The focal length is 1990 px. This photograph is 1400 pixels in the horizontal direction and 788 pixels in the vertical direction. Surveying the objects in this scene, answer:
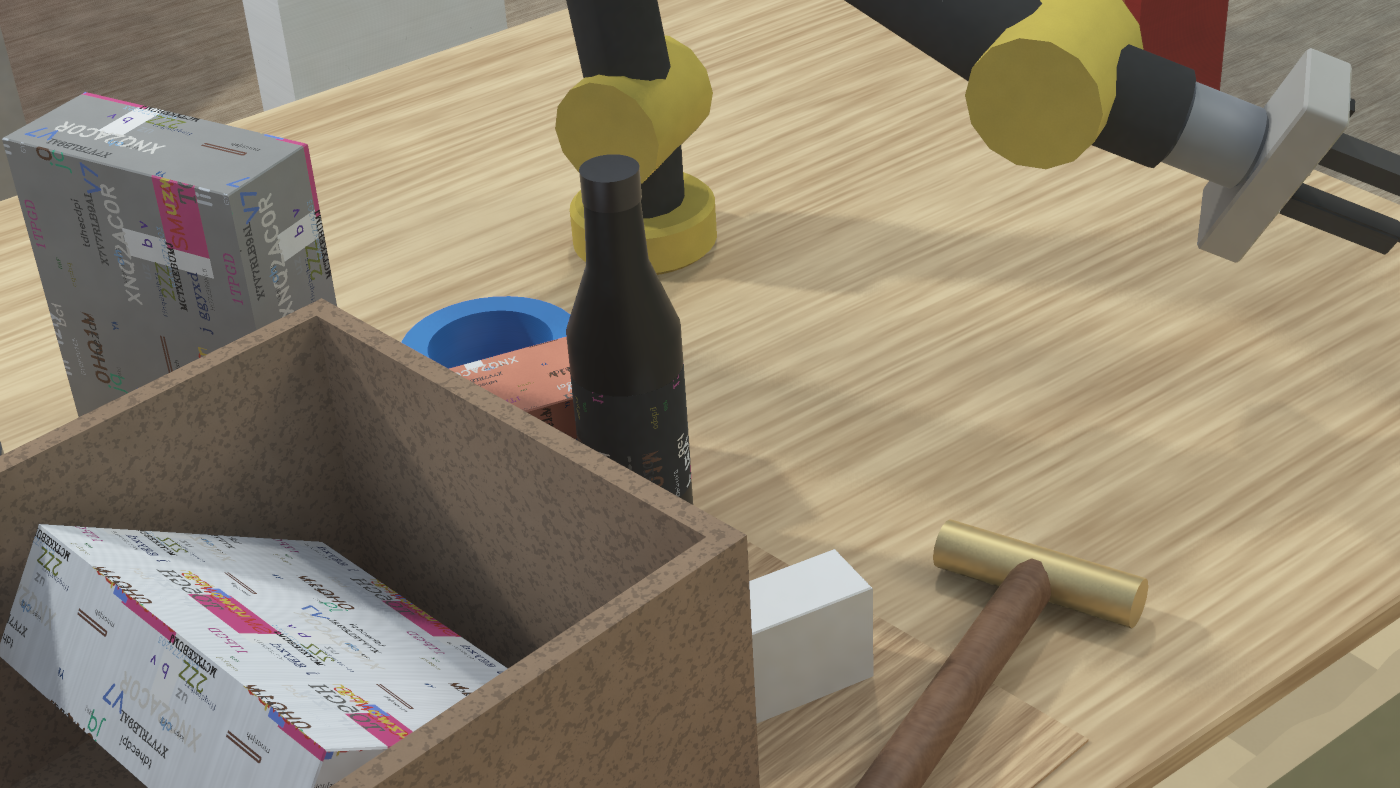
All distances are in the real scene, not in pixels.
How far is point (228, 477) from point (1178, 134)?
21.26 inches

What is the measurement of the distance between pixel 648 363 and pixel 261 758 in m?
0.31

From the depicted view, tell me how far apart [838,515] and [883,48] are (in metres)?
0.64

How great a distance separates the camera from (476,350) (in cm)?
124.7

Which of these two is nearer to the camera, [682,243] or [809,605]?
[809,605]

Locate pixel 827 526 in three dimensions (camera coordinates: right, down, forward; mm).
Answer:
(71, 74, 1116)

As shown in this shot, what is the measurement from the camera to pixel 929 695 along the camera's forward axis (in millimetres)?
959

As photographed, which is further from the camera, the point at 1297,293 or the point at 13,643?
the point at 1297,293

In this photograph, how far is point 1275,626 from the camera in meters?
1.03

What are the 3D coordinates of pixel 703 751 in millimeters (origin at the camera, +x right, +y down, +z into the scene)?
(2, 156, 871)

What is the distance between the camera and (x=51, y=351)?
4.324ft

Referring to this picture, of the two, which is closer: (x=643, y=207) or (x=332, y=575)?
(x=332, y=575)

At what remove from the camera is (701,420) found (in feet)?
3.97

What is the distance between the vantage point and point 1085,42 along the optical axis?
1.06m

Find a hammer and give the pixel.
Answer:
(995, 636)

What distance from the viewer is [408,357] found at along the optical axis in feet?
3.17

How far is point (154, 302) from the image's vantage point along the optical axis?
1088mm

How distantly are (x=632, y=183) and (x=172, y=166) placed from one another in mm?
250
